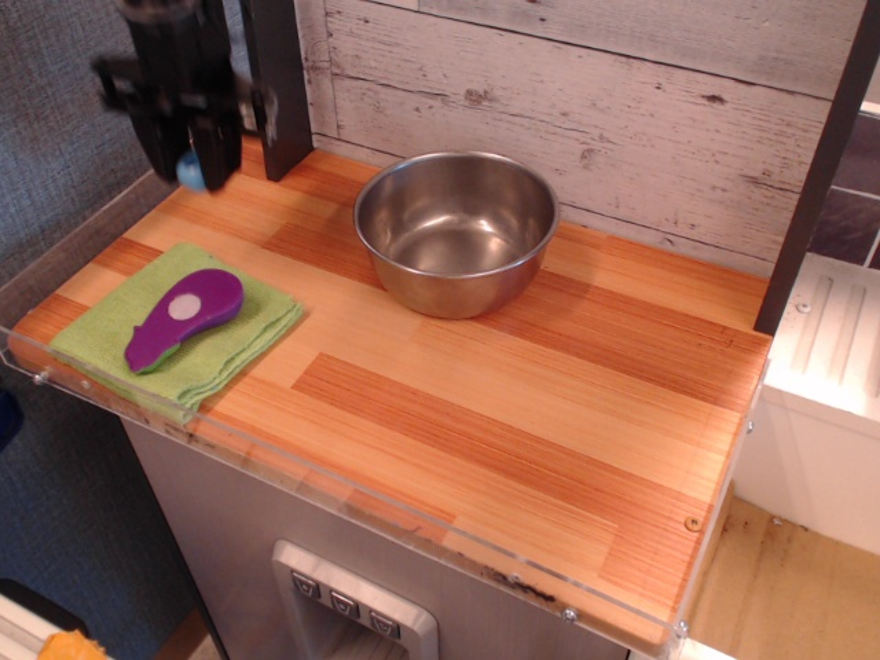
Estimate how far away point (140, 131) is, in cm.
45.5
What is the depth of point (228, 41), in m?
0.450
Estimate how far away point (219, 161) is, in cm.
45.2
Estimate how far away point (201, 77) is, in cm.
43.3
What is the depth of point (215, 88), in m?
0.428
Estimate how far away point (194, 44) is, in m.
0.420
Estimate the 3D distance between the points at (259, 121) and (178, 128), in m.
0.066
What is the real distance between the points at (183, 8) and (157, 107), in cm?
7.1
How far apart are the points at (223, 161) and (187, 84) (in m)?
0.045
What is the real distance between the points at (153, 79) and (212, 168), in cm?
5.5
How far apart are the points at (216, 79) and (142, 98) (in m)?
0.045
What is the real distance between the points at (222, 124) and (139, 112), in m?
0.047
